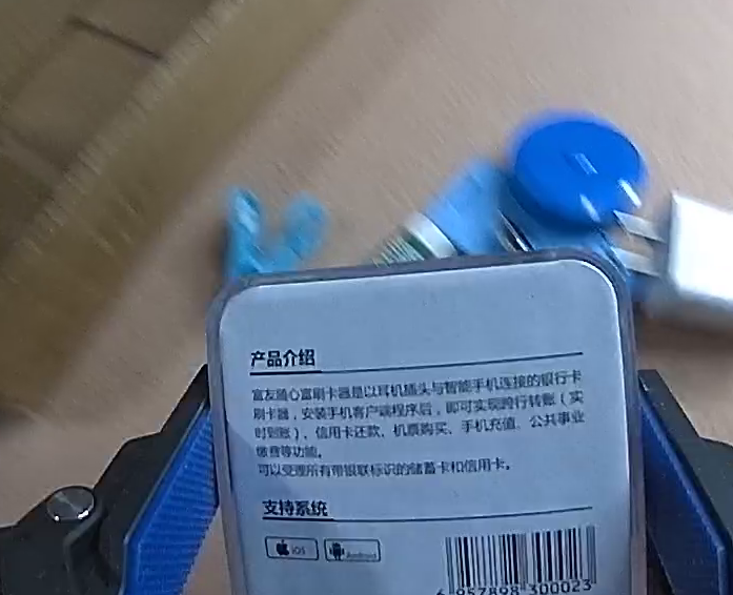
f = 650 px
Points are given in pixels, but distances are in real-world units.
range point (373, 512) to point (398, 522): 0.4cm
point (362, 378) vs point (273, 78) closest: point (362, 378)
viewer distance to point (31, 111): 30.2cm
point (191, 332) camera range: 23.7cm
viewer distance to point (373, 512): 9.8cm
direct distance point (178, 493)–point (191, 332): 15.2cm
